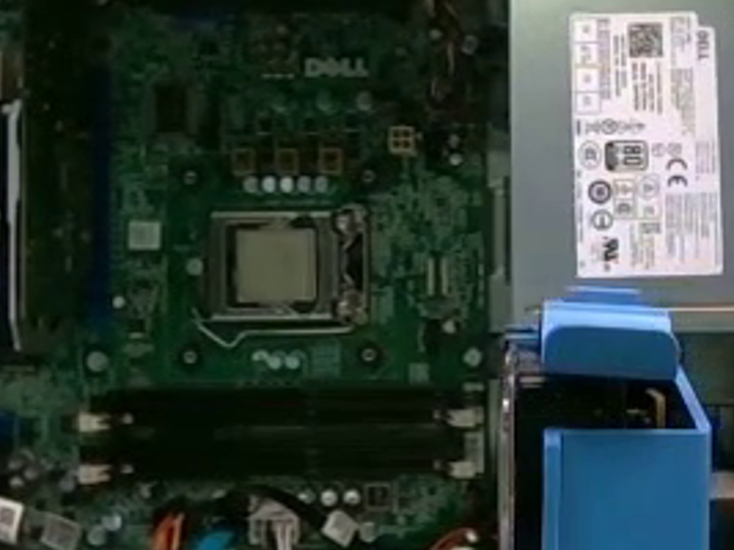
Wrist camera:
**Question:** distance the surface at (114, 12) and the surface at (133, 97)
Report lengths in m. Just the number.
**Answer:** 0.037

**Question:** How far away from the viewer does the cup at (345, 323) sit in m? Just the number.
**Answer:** Not in view

**Question:** What's the z-distance of the surface at (246, 529) from the camera in m? Just the number.
**Answer:** 0.444

